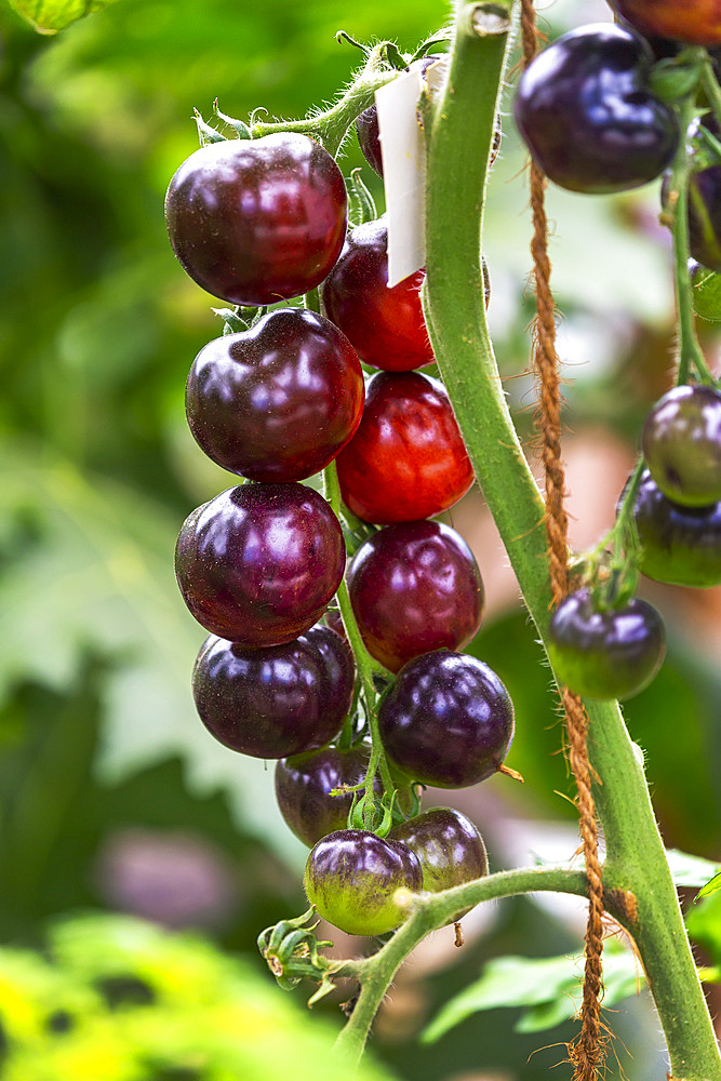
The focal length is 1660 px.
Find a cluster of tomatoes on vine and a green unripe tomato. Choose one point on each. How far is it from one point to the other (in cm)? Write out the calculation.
Cluster of tomatoes on vine: at (302, 541), depth ~ 32.9 cm
Green unripe tomato: at (360, 881), depth ~ 31.7 cm
Gap in the image plane ~ 6.6 cm
Depth gap = 32.9 - 31.7 = 1.2 cm
Total distance = sqrt(gap in the image plane**2 + depth gap**2) = sqrt(6.6**2 + 1.2**2) = 6.7 cm
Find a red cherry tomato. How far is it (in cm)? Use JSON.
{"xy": [376, 304], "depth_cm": 34.9}
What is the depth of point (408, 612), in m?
0.357
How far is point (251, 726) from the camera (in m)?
0.345
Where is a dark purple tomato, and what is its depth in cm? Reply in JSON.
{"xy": [258, 216], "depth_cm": 31.6}
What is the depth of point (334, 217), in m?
0.326
